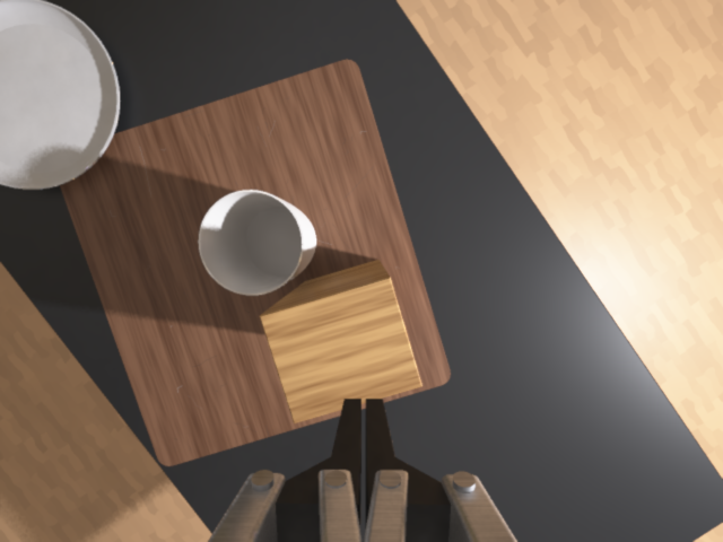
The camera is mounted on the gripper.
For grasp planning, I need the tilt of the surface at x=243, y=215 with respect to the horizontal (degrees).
about 88 deg

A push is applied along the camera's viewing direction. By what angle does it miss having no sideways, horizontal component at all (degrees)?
about 4 deg

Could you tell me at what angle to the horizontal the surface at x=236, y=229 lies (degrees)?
about 87 deg

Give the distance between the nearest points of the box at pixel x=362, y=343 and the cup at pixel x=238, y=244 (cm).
about 0.9 centimetres

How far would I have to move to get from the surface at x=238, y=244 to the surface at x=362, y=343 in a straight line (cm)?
about 24.1 centimetres

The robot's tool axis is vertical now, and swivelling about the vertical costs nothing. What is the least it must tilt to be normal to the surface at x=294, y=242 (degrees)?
about 0 deg

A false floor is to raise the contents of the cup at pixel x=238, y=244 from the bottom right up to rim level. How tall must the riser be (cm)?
about 12.7 centimetres

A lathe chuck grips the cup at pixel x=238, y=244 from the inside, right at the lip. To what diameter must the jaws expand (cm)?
about 8.5 centimetres

